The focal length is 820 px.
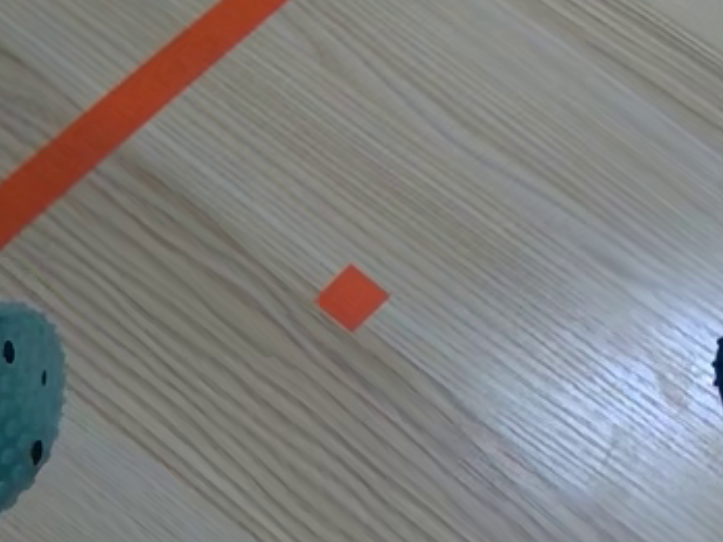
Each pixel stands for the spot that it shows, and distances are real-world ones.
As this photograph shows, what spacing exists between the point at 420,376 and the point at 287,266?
0.064 m

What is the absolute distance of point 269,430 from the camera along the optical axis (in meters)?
0.284

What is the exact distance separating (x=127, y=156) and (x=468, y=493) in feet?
0.588

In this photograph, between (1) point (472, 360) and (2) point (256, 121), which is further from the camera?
(2) point (256, 121)

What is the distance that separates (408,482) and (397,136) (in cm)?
13.9

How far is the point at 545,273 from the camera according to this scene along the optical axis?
31.2 centimetres

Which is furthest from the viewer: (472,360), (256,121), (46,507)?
(256,121)

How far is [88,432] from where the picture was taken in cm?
28.2

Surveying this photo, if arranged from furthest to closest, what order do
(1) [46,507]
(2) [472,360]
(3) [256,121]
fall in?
(3) [256,121]
(2) [472,360]
(1) [46,507]

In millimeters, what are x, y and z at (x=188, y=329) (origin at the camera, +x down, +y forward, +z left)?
(21, 298, 61)

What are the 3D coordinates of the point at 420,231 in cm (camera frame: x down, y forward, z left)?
(-1.5, 31.7, -2.4)

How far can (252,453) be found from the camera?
0.281m

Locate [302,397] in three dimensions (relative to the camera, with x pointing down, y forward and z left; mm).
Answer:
(45, 290, 20)

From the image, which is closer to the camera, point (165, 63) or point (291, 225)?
point (291, 225)

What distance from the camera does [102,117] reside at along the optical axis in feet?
1.082

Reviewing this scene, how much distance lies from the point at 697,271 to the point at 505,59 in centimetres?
12.2

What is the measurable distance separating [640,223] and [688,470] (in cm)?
10.1

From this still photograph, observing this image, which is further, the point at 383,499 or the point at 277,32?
the point at 277,32

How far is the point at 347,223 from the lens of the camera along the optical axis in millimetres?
317

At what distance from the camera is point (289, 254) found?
1.020ft

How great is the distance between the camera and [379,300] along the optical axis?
0.305 meters

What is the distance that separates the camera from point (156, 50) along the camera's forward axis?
0.343m

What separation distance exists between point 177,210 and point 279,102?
0.061 m
